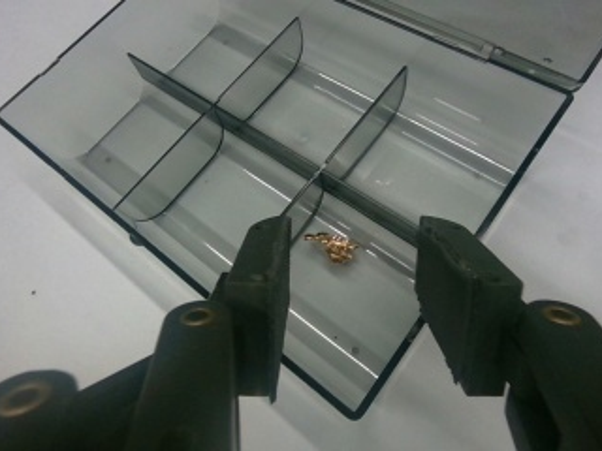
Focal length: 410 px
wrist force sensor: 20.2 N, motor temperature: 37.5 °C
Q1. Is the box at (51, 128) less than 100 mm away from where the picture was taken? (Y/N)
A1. N

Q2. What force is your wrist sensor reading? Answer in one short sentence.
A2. My wrist force sensor is reading 20.2 N.

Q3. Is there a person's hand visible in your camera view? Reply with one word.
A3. No

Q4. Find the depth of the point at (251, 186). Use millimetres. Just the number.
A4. 187

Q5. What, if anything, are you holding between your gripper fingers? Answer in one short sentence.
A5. I don't appear to be holding anything, as my gripper fingers are open.

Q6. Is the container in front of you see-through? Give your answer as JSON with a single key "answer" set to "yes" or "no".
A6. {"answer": "yes"}

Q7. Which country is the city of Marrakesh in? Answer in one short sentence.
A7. Marrakesh is in Morocco.

